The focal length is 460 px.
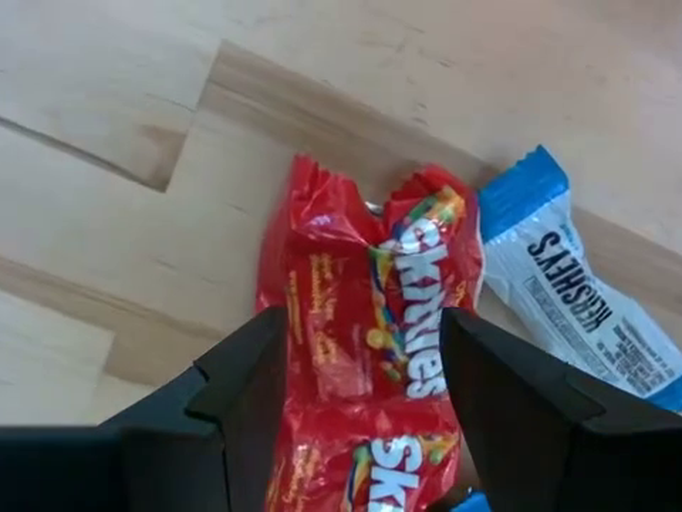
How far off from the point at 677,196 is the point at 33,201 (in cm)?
18.3

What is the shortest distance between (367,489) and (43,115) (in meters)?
0.14

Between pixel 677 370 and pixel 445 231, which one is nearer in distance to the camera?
pixel 445 231

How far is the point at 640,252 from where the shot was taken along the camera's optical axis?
139 mm

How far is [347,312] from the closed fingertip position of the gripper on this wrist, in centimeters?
1.3

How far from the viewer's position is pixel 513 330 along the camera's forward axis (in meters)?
0.14

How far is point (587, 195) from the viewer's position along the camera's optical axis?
133 mm

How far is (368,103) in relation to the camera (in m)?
0.12

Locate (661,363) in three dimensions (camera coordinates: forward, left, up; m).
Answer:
(0.133, -0.092, -0.031)

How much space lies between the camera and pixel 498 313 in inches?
5.30

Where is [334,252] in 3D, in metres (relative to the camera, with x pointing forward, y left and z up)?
(0.114, 0.002, 0.001)

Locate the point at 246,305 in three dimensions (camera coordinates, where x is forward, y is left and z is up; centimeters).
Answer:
(13.4, 2.8, -1.4)

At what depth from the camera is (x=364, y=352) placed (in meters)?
0.12

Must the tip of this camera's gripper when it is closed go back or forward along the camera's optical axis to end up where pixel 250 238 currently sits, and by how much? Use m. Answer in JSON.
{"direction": "forward", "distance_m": 0.021}

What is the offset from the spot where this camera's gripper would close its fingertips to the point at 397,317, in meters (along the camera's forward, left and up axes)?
(0.008, -0.005, 0.002)

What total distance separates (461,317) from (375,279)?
2.4 centimetres

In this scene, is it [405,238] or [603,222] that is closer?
[405,238]

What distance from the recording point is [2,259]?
127mm

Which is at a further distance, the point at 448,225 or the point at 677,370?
the point at 677,370

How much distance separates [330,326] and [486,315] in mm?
47

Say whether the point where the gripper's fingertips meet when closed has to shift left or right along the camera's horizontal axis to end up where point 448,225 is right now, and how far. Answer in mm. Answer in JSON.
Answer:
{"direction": "right", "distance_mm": 17}

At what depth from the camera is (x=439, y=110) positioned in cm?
12.6

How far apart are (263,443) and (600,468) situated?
0.169 feet

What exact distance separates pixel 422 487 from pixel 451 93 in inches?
4.34

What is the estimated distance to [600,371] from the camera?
0.434ft
